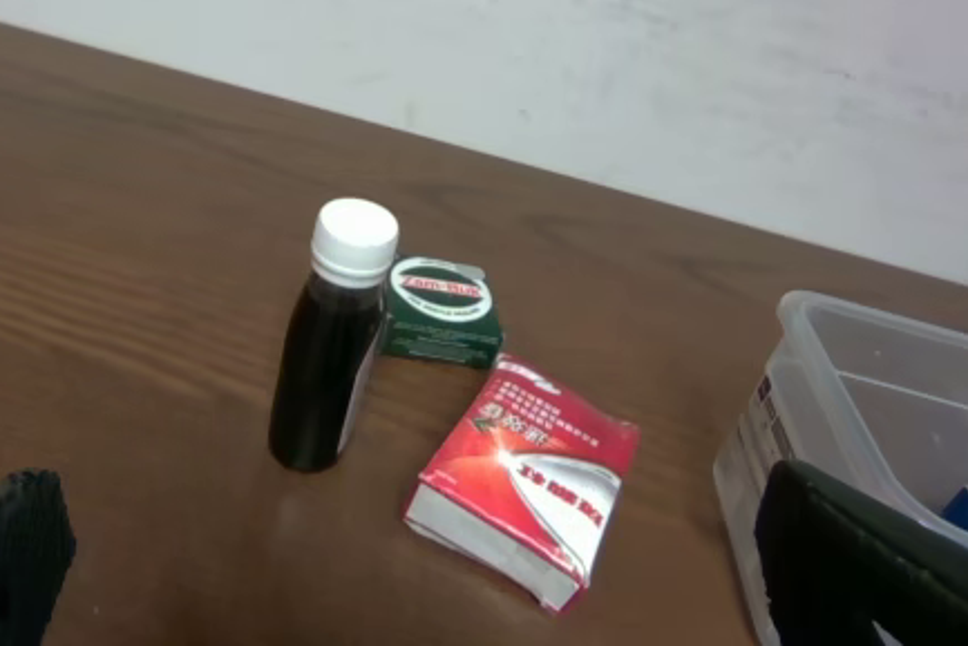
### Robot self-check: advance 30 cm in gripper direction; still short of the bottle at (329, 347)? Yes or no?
No

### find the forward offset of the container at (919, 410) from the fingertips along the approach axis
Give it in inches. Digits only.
7.5

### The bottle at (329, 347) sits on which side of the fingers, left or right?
left

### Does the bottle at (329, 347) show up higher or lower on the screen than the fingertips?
Higher

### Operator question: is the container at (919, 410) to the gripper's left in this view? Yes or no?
No

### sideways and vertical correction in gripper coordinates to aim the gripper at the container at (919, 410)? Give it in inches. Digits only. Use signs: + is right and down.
9.3, 5.4

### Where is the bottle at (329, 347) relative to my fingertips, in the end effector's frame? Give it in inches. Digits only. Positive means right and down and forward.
-1.0, 3.1, 6.0

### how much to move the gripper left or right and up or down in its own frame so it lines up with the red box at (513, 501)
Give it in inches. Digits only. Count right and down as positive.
1.7, 5.2

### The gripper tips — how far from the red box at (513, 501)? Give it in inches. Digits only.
7.4

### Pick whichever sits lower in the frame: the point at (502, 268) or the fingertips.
The fingertips

